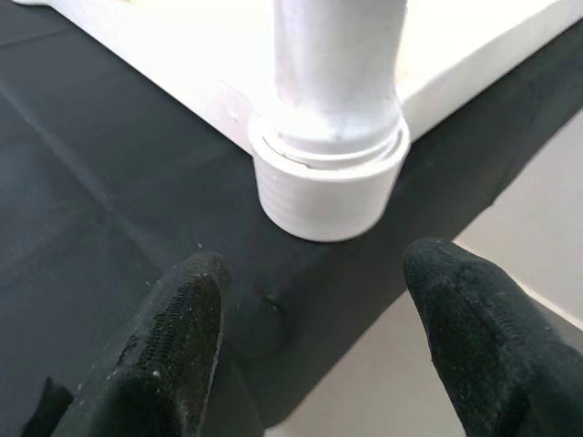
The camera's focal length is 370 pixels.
Looking at this photo, would you say the socket seen at (328, 177) is nearer to the camera than the surface at (157, 94)? (Y/N)

Y.

What's the depth of the surface at (319, 296) in this frame? Reply in plain English.

I'd estimate 6 inches.

What's the as-the-crow-flies distance from the socket seen at (328, 177) to the surface at (103, 322)? Reply in plain English.

The distance is about 4 inches.

Give me the depth of the surface at (201, 138). Reply in plain English.

About 8 inches.

